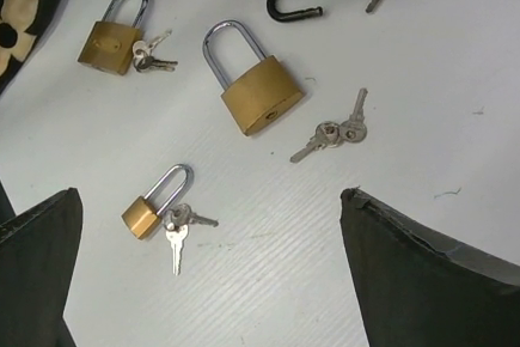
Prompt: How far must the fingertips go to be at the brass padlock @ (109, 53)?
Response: The brass padlock @ (109, 53) is 367 mm away.

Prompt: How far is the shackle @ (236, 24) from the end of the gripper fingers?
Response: The shackle @ (236, 24) is 306 mm away.

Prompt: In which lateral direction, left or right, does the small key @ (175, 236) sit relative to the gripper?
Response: Left, that's it.

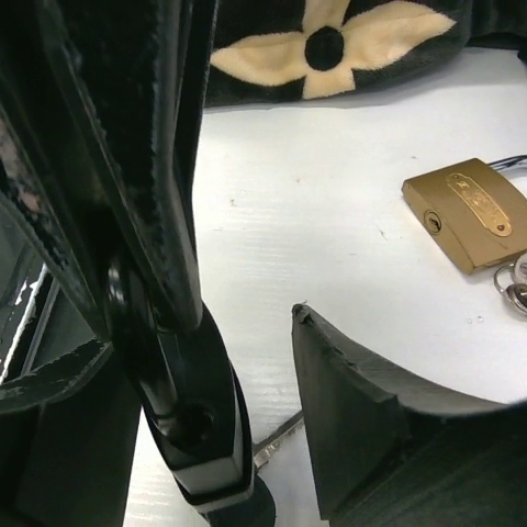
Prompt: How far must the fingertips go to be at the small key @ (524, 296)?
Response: The small key @ (524, 296) is 164 mm away.

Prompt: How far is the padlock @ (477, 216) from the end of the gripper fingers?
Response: The padlock @ (477, 216) is 164 mm away.

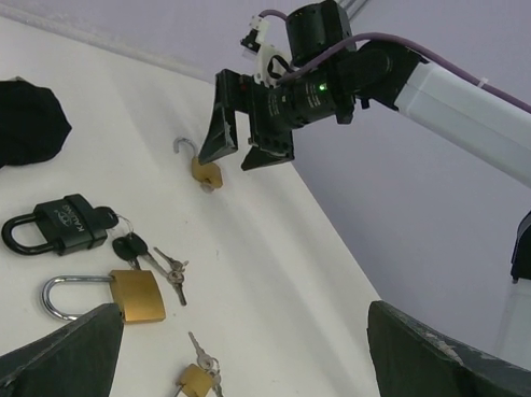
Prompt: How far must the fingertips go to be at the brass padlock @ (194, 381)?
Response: The brass padlock @ (194, 381) is 276 mm away.

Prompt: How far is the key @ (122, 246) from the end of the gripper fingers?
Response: The key @ (122, 246) is 329 mm away.

